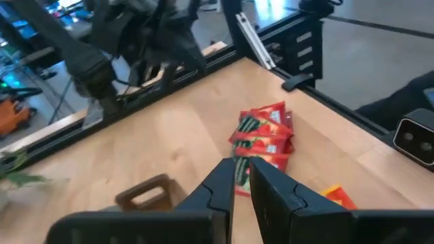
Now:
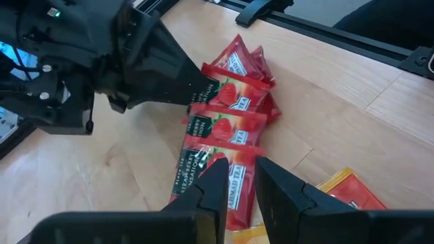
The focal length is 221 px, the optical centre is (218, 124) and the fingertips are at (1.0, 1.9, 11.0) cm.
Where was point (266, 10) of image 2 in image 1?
[303, 84]
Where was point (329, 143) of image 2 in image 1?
[331, 173]
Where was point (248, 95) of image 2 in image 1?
[278, 133]
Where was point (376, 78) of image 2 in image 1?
[366, 143]
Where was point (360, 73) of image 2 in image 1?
[357, 138]
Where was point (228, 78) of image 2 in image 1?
[267, 121]
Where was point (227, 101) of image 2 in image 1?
[264, 133]
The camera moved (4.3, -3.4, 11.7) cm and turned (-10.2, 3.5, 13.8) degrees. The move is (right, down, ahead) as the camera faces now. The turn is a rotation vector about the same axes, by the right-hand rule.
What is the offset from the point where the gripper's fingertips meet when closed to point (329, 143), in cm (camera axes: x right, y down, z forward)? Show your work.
Same point in image 1: (331, 173)
Lens distortion: small
Without the rotation = (331, 173) rotated by (10.2, -3.5, -13.8) degrees = (317, 107)
Shift in y = 107 - 143 = -36 px
Pixels from centre = 107 - 124 = -17 px
Depth = (focal length × move down - pixels from centre × move ahead) / shift = (221 × (-3.4) - (-17) × 11.7) / (-36) = (-751.4 - (-198.9)) / (-36) = -552.5 / (-36) = 15.3 cm
Right of the camera = (x - centre x) × depth / focal length = (329 - 218) × 15.3 / 221 = 7.7 cm
Down from the camera = (y - centre y) × depth / focal length = (143 - 124) × 15.3 / 221 = 1.3 cm
Offset = (right, down, depth) - fingertips = (7.7, 1.3, 15.3) - (1.0, 1.9, 11.0) = (6.7, -0.6, 4.3) cm
Would closing now pinch that exact spot? no
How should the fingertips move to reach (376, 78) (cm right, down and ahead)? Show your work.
Same point in image 1: (366, 143)
Lens distortion: small
Without the rotation = (366, 143) rotated by (10.2, -3.5, -13.8) degrees = (345, 70)
Shift in x = 345 - 376 = -31 px
Pixels from centre = 345 - 218 = 127 px
Depth = (focal length × move right - pixels from centre × move ahead) / shift = (221 × 4.3 - 127 × 11.7) / (-31) = (950.3 - 1485.9) / (-31) = -535.6 / (-31) = 17.3 cm
Right of the camera ≈ 12.5 cm
Down from the camera ≈ -3.6 cm
Offset = (right, down, depth) - fingertips = (12.5, -3.6, 17.3) - (1.0, 1.9, 11.0) = (11.5, -5.5, 6.3) cm
Would closing now pinch that exact spot? no
